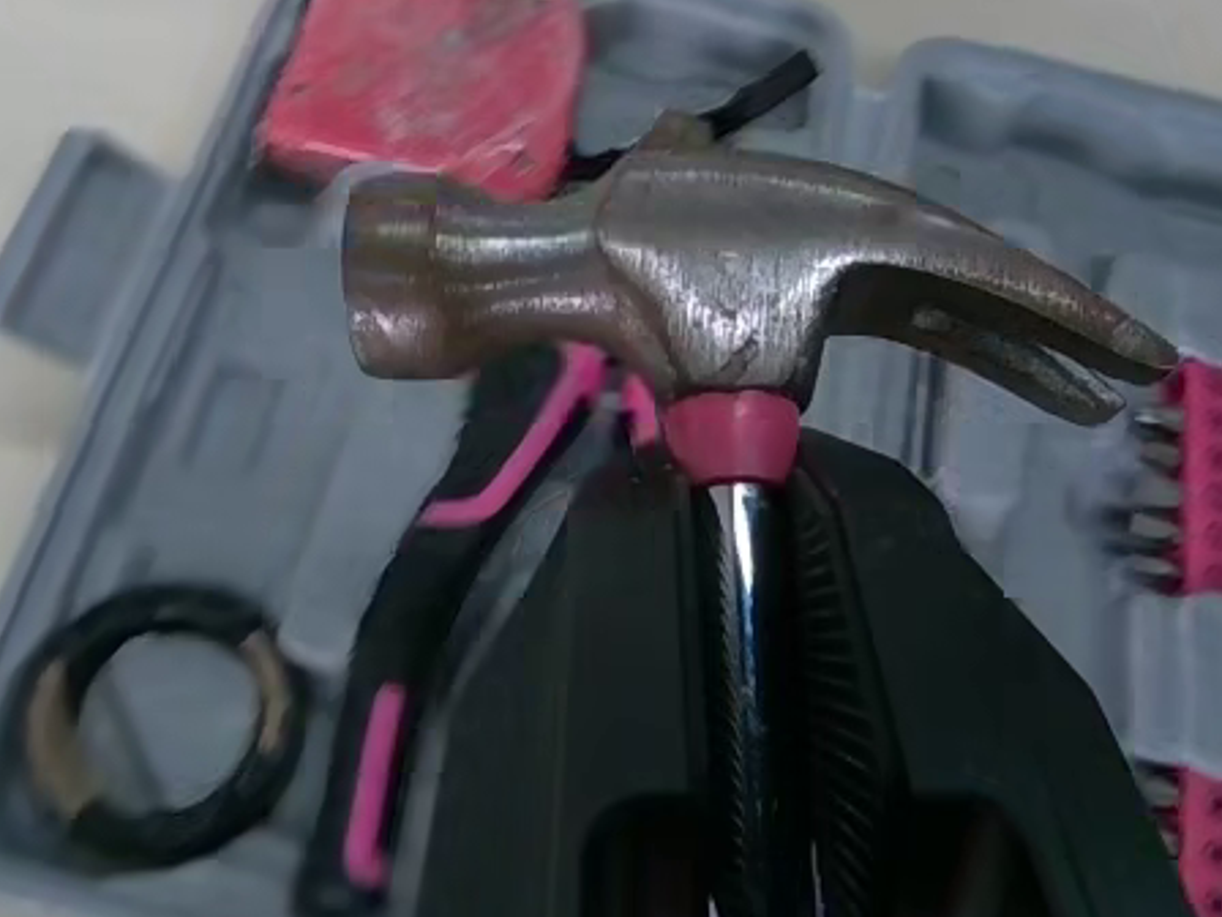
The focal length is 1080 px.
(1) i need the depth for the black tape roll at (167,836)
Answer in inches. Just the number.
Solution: 6.6
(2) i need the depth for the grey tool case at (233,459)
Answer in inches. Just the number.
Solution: 7.7
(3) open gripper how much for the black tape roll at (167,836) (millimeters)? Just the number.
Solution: 44
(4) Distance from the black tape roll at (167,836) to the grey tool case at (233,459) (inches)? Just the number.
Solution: 2.5
